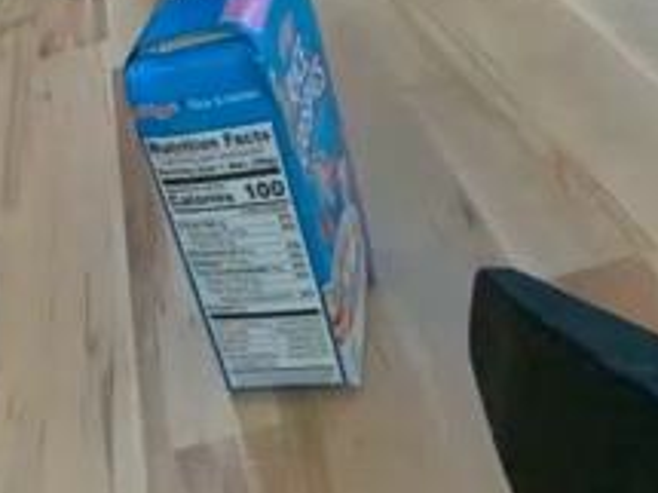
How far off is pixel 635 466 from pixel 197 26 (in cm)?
19.1

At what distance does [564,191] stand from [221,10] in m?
0.174

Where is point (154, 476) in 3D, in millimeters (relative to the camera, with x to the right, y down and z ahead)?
(-54, 70, 306)

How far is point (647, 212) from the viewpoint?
1.193 ft

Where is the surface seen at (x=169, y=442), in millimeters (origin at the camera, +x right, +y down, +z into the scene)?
(-51, 61, 316)

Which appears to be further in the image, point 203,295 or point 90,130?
point 90,130

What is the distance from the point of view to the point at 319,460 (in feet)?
0.990

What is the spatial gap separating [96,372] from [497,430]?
0.261 m

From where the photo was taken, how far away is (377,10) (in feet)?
1.717

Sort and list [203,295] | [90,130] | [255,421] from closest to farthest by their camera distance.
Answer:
[203,295] → [255,421] → [90,130]

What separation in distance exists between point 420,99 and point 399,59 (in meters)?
0.039

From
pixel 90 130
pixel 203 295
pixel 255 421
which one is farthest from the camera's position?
pixel 90 130

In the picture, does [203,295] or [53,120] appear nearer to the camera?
[203,295]

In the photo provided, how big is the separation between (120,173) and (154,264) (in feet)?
0.248

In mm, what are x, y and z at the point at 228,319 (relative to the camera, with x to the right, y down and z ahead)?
(-31, 22, 304)

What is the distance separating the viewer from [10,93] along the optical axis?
0.530 meters

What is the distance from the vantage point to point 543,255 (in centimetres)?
35.4

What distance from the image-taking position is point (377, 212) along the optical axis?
38.9 centimetres

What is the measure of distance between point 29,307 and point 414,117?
0.182 meters

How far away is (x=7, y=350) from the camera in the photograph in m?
0.363

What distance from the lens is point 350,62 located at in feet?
1.590

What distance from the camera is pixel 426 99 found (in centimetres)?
44.6
